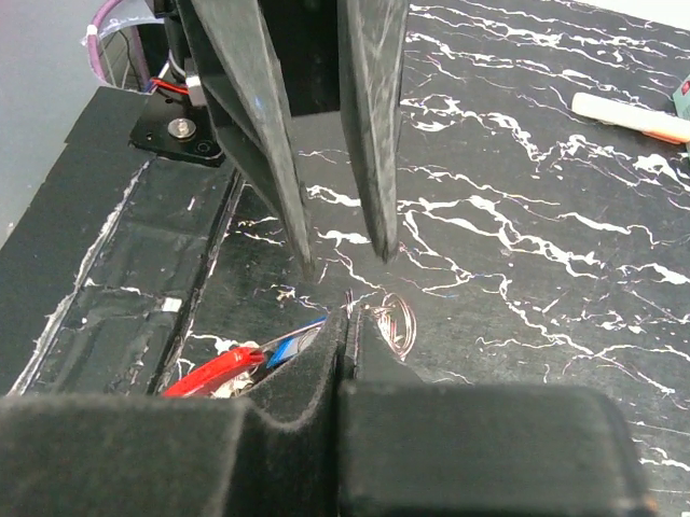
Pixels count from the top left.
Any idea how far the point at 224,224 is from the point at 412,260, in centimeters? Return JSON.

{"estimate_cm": 13.5}

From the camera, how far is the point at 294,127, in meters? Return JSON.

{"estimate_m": 0.389}

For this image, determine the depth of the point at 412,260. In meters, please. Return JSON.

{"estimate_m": 0.336}

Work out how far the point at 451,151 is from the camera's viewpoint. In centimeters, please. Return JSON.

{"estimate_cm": 39.7}

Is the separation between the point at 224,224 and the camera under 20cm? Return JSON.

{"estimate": false}

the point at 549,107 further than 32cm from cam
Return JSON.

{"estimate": true}

